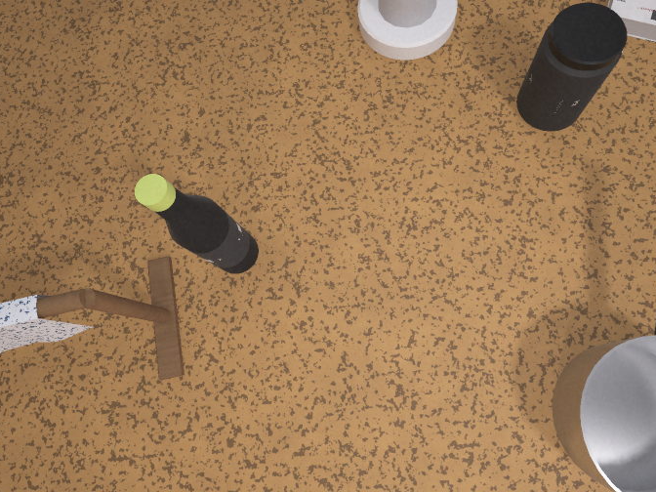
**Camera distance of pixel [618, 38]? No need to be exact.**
49 cm.

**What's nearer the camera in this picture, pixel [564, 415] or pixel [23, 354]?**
Pixel [564, 415].

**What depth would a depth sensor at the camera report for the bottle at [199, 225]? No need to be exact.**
48 cm.

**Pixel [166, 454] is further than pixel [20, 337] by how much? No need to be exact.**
8 cm.

